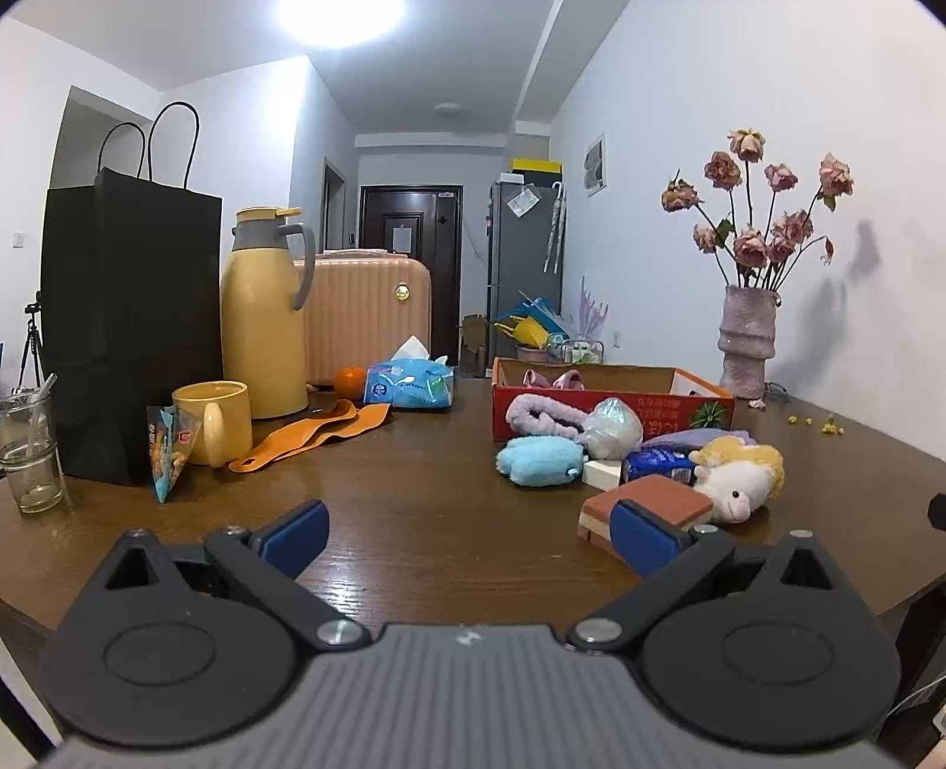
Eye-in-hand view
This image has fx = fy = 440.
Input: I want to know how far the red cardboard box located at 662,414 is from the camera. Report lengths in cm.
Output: 52.7 centimeters
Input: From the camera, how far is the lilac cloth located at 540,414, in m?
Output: 0.484 meters
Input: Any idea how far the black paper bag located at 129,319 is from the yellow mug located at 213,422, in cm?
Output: 14.9 centimeters
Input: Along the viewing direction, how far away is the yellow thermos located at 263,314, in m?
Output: 0.570 meters
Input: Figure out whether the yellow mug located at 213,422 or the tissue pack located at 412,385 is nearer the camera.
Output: the yellow mug
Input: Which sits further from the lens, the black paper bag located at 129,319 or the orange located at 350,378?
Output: the orange
